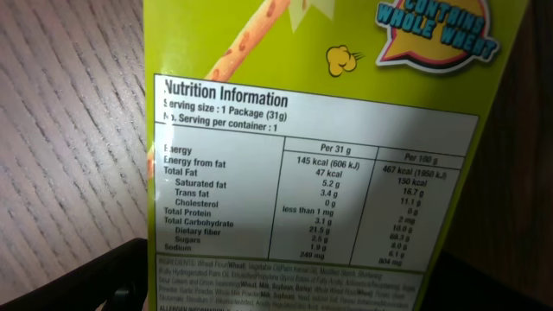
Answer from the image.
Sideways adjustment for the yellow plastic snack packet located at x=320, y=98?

Right 1.0 cm

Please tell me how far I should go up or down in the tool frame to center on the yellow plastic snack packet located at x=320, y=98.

Up 5.7 cm

